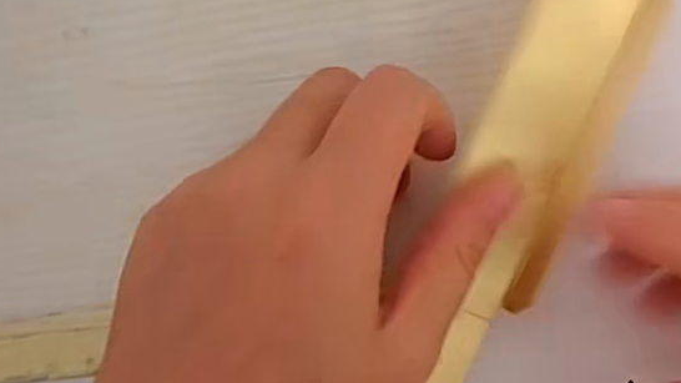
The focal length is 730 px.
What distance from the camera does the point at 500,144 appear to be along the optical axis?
19.1 cm

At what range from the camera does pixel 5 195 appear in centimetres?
26.2

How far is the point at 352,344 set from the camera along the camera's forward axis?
16.1 centimetres

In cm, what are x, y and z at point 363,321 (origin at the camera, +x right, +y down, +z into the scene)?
(0.6, 2.8, 16.2)

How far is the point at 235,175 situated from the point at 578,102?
9.3 centimetres

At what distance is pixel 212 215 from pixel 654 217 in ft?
0.31

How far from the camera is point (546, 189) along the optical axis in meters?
0.20

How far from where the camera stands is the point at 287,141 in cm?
17.0

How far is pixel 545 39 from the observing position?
0.614ft

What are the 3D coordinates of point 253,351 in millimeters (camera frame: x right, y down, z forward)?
(-16, 32, 159)

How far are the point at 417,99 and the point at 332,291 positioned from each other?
4.7 cm

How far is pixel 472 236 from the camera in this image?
18.1 cm

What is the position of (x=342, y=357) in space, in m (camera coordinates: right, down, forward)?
(0.002, 0.035, 0.160)

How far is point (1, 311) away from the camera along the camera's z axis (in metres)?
0.27

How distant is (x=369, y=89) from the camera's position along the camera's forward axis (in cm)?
17.1
